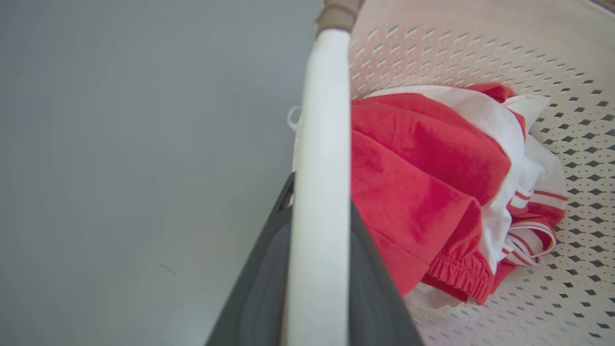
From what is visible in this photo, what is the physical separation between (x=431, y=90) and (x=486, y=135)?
0.198ft

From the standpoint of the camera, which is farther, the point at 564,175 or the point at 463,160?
the point at 564,175

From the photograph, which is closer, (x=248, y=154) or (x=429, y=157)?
(x=429, y=157)

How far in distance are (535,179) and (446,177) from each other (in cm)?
13.6

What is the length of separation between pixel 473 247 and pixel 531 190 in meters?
0.125

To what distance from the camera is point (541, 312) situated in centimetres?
19.0

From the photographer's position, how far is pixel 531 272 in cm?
20.3

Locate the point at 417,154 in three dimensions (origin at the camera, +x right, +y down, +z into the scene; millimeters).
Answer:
(66, -7, 139)

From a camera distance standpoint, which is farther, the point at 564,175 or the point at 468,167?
the point at 564,175

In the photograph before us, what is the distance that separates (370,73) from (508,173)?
0.113m

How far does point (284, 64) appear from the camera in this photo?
0.250 m

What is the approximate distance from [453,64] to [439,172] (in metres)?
0.093

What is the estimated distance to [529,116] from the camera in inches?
8.35

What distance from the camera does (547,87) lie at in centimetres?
19.1

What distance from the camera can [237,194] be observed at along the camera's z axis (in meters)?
0.244

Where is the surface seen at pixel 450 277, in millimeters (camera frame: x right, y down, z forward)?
(85, 66, 136)

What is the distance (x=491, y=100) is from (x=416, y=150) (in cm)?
7.2

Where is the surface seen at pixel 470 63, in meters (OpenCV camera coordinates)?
(0.124, -0.078, 0.175)

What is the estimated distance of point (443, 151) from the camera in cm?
13.7

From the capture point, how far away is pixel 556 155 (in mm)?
213

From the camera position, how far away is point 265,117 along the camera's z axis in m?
0.250
